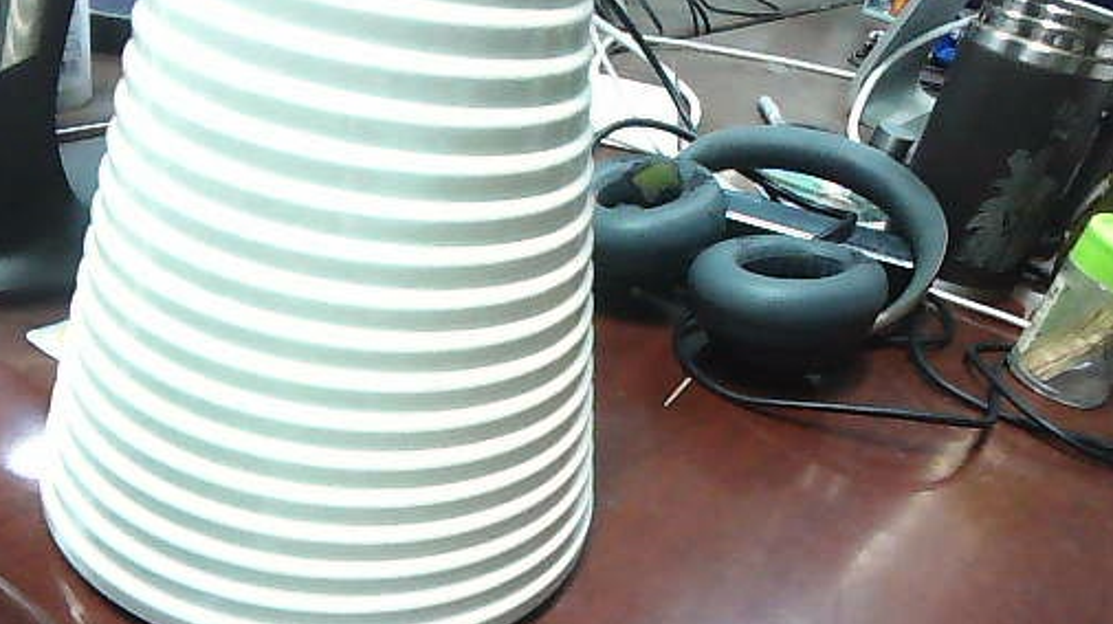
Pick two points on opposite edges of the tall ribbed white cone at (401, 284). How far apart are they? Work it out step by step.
Physical size ≈ 13.1 cm
Endpoints: (78, 284), (590, 284)
Apparent size = 590 - 78 = 512 px
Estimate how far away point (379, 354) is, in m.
0.224
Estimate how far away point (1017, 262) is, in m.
0.550
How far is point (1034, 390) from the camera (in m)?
0.478
